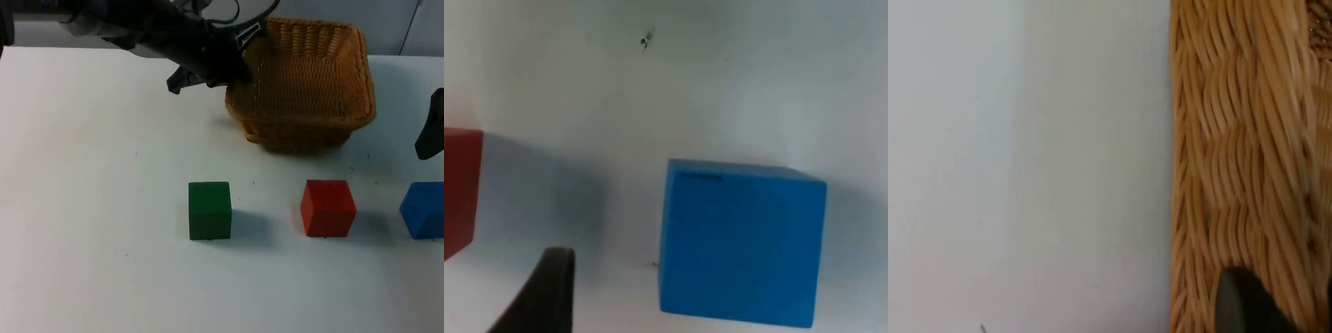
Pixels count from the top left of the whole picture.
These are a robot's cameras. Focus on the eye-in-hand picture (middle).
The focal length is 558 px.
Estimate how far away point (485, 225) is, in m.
0.24
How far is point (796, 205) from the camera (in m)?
0.18
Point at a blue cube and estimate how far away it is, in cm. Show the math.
Location: (743, 245)
Edges: (662, 235), (820, 250)
Span in pixels = √((820 − 662)² + (250 − 235)²) = 159 px
Physical span ≈ 5.0 cm
Distance = focal length × physical span / span in pixels = 558 × 5.0 / 159 = 17.5 cm
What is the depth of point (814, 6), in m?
0.23
